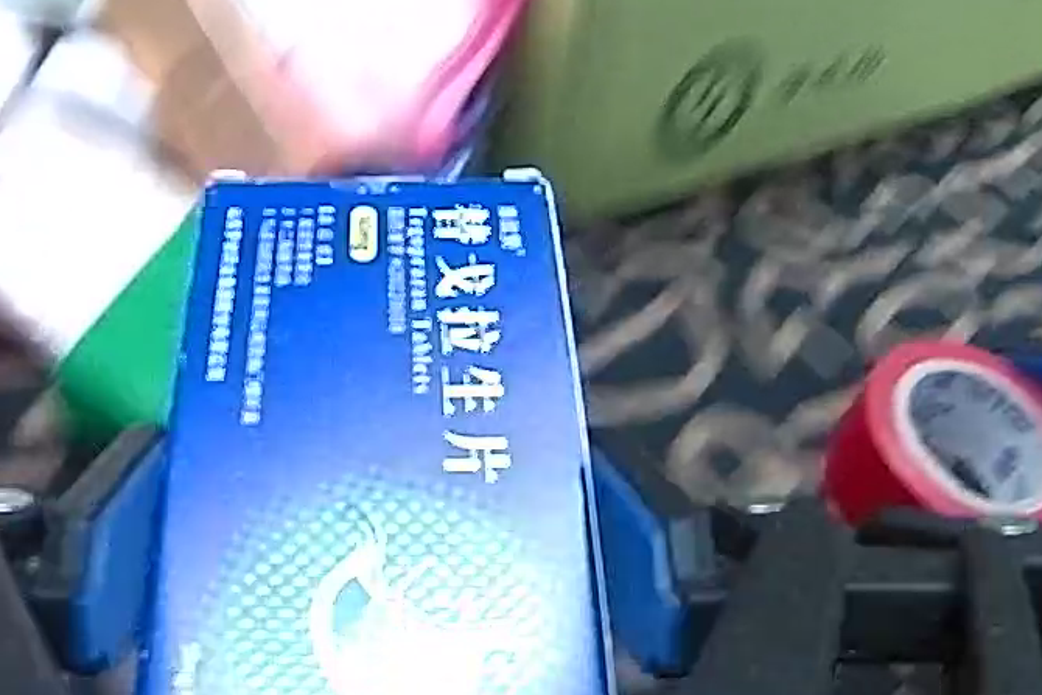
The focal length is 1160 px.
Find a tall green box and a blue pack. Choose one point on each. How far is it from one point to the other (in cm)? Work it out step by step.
Tall green box: pixel (725, 14), depth ≈ 29.5 cm
Blue pack: pixel (380, 569), depth ≈ 13.1 cm
Gap in the image plane ≈ 12.8 cm
Depth gap = 29.5 − 13.1 = 16.4 cm
Total distance = √(gap in the image plane² + depth gap²) = √(12.8² + 16.4²) = 20.8 cm
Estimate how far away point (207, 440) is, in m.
0.146
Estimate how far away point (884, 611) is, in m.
0.085
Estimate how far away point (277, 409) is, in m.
0.149
